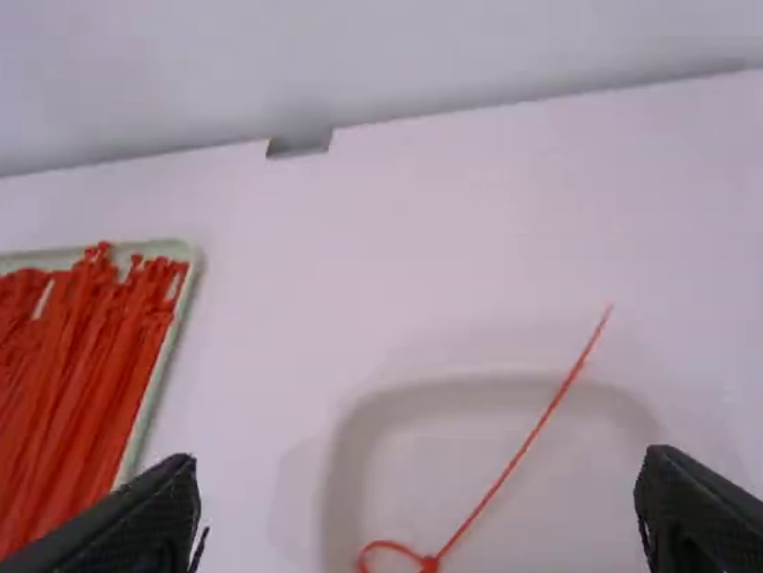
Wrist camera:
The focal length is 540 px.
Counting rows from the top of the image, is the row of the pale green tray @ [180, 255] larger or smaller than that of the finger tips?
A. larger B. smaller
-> B.
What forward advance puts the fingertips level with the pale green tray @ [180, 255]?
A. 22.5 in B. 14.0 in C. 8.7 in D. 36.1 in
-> B.
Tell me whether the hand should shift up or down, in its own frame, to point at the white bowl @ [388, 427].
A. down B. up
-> A.
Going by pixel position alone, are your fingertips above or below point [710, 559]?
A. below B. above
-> B.
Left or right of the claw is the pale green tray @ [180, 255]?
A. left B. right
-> A.
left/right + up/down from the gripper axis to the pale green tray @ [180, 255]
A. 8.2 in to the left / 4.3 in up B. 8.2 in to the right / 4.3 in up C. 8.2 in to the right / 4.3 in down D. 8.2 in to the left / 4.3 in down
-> D.
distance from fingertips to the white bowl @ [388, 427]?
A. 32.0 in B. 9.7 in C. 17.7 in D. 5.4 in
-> B.
